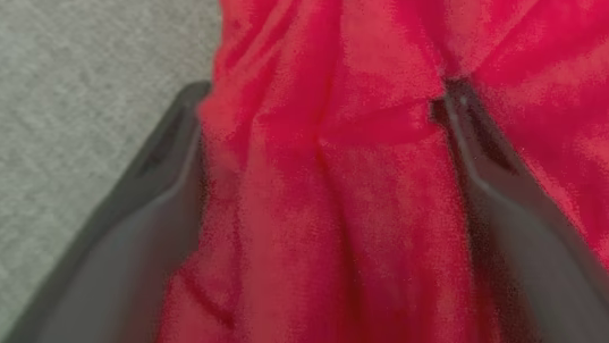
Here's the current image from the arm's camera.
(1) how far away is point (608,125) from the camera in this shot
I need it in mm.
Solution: 96 millimetres
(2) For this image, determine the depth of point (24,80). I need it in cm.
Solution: 12.7 centimetres
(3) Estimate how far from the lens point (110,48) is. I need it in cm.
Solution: 12.5 centimetres
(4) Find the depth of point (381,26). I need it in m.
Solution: 0.088 metres
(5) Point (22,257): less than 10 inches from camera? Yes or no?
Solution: yes
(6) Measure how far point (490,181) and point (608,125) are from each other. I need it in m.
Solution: 0.035 metres
